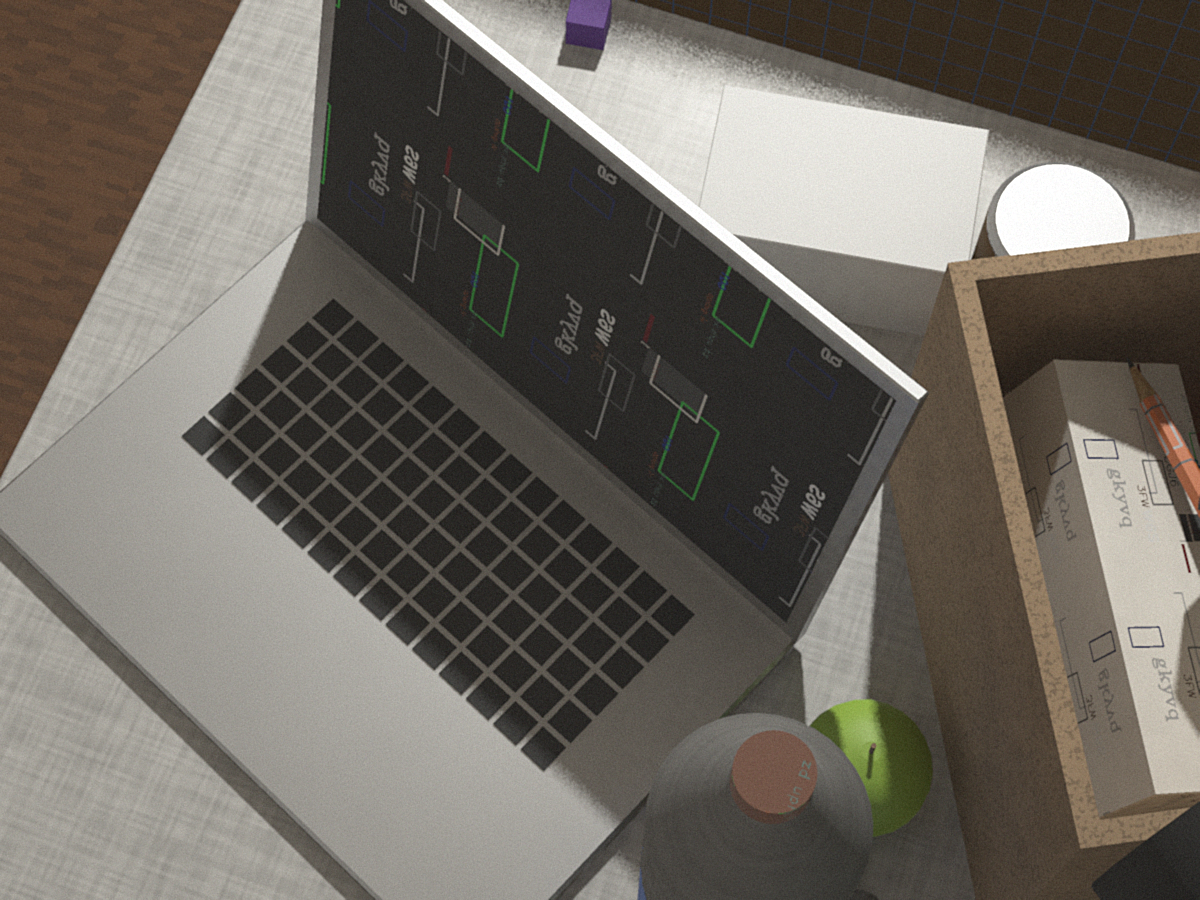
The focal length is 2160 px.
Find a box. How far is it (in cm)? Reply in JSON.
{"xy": [846, 200], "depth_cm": 112.2}
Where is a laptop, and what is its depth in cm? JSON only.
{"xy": [469, 477], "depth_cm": 112.6}
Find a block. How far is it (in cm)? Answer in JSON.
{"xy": [588, 23], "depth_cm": 122.5}
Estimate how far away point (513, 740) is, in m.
1.071
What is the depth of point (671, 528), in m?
1.112
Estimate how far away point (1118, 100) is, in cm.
175.4
